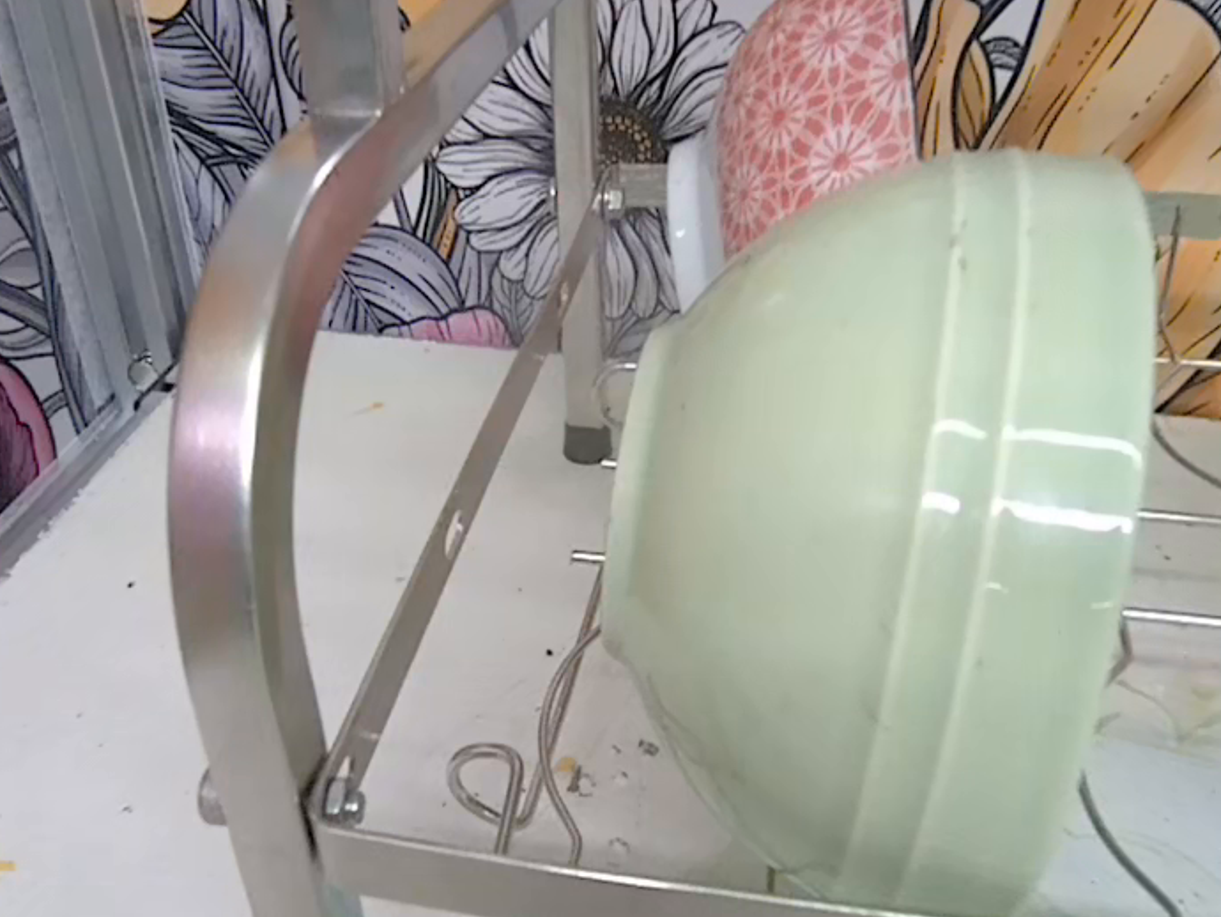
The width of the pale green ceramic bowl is 7.1 centimetres.
